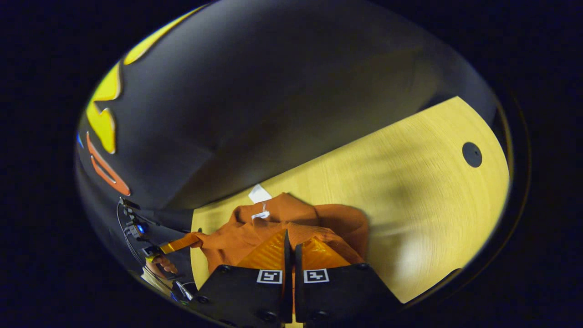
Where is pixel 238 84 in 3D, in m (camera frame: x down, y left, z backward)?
(-0.090, 0.052, -0.112)

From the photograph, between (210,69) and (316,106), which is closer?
(210,69)

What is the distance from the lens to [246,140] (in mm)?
198

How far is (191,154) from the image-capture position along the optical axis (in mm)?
186

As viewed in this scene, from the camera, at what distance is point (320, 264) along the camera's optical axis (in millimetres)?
76

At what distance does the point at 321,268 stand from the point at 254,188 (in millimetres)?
338

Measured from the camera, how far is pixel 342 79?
0.428ft

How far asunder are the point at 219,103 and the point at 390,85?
22.5 cm

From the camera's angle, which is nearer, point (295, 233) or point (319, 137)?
point (295, 233)

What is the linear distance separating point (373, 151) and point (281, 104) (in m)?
0.202

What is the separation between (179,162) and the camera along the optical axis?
7.58 inches

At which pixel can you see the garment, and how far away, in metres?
(337, 218), 0.214 metres

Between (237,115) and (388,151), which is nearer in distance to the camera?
(237,115)

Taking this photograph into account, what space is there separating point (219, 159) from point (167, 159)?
0.095m

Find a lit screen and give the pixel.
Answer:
(182,291)

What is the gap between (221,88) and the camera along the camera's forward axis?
11.1 centimetres

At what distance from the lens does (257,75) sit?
108 mm

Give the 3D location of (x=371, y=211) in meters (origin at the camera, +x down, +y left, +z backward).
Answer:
(0.080, -0.128, -0.201)

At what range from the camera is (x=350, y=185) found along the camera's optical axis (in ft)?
0.812
